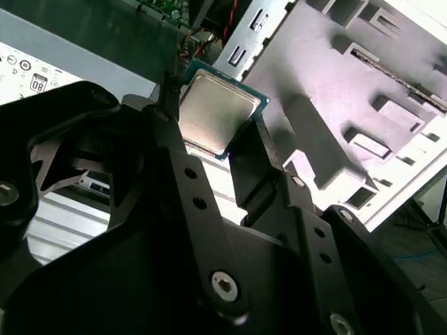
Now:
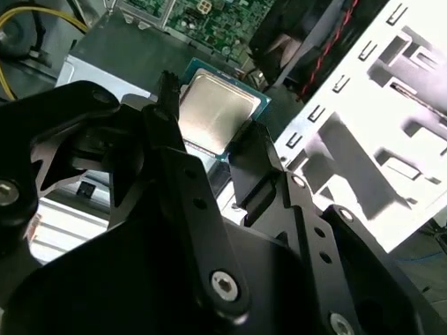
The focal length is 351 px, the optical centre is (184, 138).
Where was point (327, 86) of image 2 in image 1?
[244, 24]
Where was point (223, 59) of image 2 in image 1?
[175, 25]
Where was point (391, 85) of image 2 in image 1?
[352, 51]
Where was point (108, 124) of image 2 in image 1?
on the gripper
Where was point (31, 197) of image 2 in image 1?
on the gripper
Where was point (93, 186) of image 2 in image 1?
hidden
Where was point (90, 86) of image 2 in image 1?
on the gripper
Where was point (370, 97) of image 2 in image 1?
[333, 67]
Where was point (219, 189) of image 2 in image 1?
hidden
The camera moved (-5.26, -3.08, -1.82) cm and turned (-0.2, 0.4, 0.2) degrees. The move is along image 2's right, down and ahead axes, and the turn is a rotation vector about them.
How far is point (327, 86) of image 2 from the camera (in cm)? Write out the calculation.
Match in image 1: (244, 24)
Lens distortion: small
With the camera's turn undone = (244, 24) rotated by (0.2, -0.4, -0.2) degrees = (241, 23)
Shift in x = 241 - 327 = -86 px
Pixels from centre = 241 - 184 = 57 px
Depth = (focal length · move right - pixels from centre · move ahead) / shift = (351 · (-5.26) - 57 · (-1.82)) / (-86) = (-1846.26 - (-103.74)) / (-86) = -1742.52 / (-86) = 20.3 cm
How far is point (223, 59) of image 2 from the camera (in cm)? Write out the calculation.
Match in image 1: (175, 25)
Lens distortion: small
With the camera's turn undone = (175, 25) rotated by (0.2, -0.4, -0.2) degrees = (172, 24)
Shift in x = 172 - 223 = -51 px
Pixels from centre = 172 - 184 = -12 px
Depth = (focal length · move right - pixels from centre · move ahead) / shift = (351 · (-5.26) - (-12) · (-1.82)) / (-51) = (-1846.26 - 21.84) / (-51) = -1868.1 / (-51) = 36.6 cm
